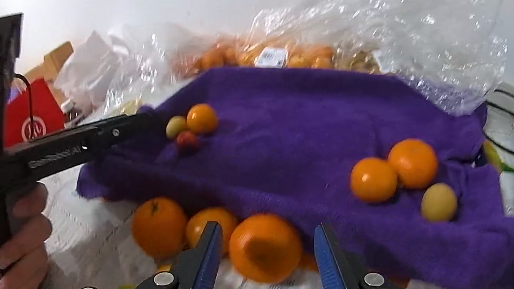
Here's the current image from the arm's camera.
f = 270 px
Measured point to point, the tan round fruit located at (438, 205) and the red paper bag located at (48, 118) are 89.7 centimeters apart.
The estimated depth of the orange located at (266, 252) from the camera is 13.6 centimeters.
The z-distance from the camera to the tan round fruit located at (438, 205) is 14.5 centimeters.
The physical width of the orange located at (266, 252) comes out to 4.0 centimeters.
